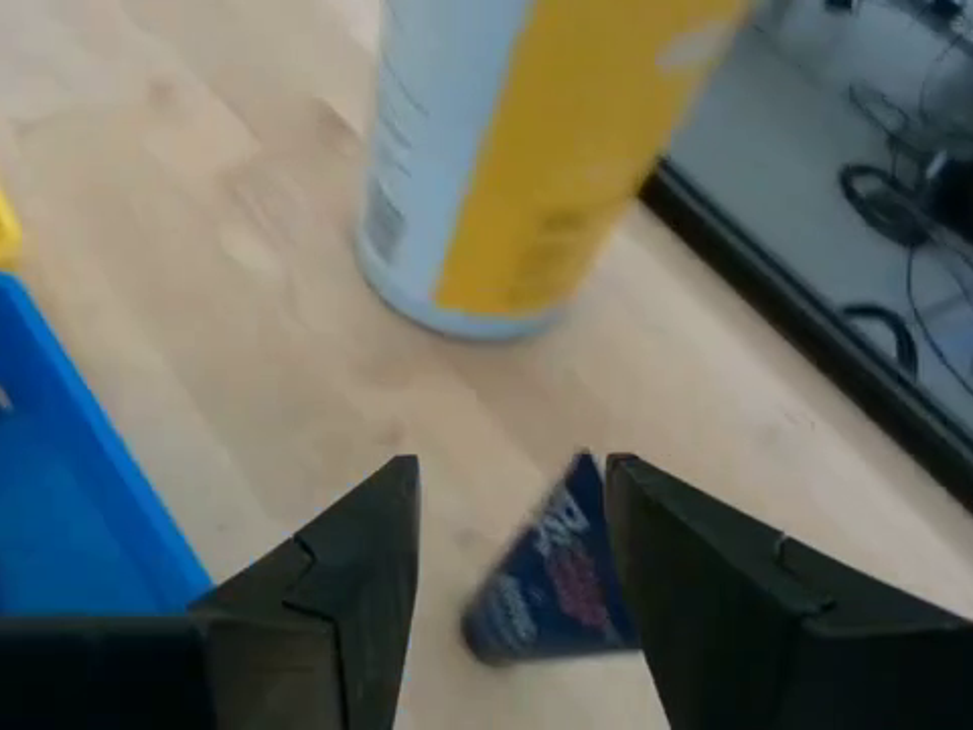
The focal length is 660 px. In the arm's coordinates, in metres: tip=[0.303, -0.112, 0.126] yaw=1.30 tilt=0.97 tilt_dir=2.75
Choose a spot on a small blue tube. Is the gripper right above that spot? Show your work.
Small blue tube: pixel (542, 589)
Going straight down, the gripper lands at: (409, 642)
Offset right in the image ≈ 0.027 m
Offset up in the image ≈ 0.001 m
Image right, in the arm's axes = (cos(yaw), sin(yaw)) = (cos(1.30), sin(1.30)) = (0.267, 0.964)
Image up, in the arm's axes = (-sin(yaw), cos(yaw)) = (-0.964, 0.267)
Move = offset right × image right + offset up × image up = 0.027 × (0.267, 0.964) + 0.001 × (-0.964, 0.267) = (0.006, 0.026) m
New position = tip + move = (0.303, -0.112) + (0.006, 0.026) = (0.309, -0.086) m
Length of the move = √(0.006² + 0.026²) = 0.027 m
Lined up (within 0.02 m)? 0.027 ≥ 0.02, so no
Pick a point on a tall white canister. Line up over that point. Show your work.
Tall white canister: pixel (526, 153)
Going straight down, the gripper lands at: (409, 642)
Offset right in the image ≈ 0.018 m
Offset up in the image ≈ 0.118 m
Image right, in the arm's axes = (cos(yaw), sin(yaw)) = (cos(1.30), sin(1.30)) = (0.267, 0.964)
Image up, in the arm's axes = (-sin(yaw), cos(yaw)) = (-0.964, 0.267)
Move = offset right × image right + offset up × image up = 0.018 × (0.267, 0.964) + 0.118 × (-0.964, 0.267) = (-0.109, 0.049) m
New position = tip + move = (0.303, -0.112) + (-0.109, 0.049) = (0.194, -0.063) m
Length of the move = √((-0.109)² + 0.049²) = 0.120 m
Lined up before the move (within 0.02 m)? 0.120 ≥ 0.02, so no
